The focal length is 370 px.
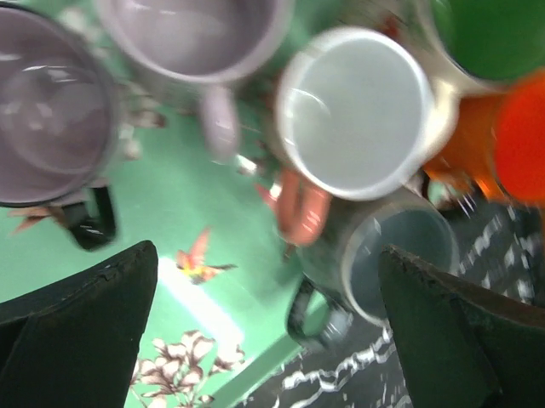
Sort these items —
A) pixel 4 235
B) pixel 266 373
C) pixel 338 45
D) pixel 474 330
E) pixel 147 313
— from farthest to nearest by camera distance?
pixel 266 373 > pixel 4 235 > pixel 338 45 > pixel 147 313 > pixel 474 330

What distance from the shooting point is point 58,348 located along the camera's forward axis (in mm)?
80

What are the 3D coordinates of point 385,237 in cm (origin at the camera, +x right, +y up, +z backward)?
(6.6, -2.0, -21.5)

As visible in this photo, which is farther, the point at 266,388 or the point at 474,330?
the point at 266,388

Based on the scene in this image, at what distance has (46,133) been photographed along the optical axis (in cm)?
24.4

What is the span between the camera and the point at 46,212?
0.828 feet

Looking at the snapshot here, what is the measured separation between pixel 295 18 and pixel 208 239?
175mm

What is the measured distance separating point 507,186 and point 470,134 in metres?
0.041

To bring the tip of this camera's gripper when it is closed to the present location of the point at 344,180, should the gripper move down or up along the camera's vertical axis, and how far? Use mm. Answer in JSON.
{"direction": "up", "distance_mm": 31}

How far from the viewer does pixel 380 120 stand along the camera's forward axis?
19.2 centimetres

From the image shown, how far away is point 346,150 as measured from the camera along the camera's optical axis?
0.630 ft

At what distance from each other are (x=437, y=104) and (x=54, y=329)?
20.1 centimetres

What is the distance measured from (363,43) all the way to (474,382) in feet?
0.494

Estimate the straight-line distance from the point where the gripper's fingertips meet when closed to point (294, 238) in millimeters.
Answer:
69

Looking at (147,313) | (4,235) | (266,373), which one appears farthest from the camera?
(266,373)

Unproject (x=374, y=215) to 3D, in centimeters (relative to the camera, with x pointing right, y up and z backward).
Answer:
(5.8, -0.7, -21.1)

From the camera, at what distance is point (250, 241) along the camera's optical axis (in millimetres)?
289

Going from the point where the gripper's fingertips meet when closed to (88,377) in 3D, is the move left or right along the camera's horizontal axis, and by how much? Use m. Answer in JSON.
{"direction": "left", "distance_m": 0.045}

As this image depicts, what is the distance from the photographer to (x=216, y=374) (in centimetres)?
30.2

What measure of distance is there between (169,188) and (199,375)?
0.156 metres

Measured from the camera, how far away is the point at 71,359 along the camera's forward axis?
3.37 inches

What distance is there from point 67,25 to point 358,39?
0.616 ft

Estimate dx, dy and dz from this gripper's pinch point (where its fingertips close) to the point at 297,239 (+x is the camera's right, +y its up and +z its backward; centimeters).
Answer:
(1.7, -0.2, -6.7)

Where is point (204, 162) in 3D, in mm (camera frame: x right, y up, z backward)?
(-50, 30, -271)

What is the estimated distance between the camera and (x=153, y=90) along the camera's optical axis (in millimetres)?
252

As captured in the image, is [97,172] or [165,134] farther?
[165,134]

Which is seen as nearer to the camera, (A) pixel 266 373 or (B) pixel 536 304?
(A) pixel 266 373
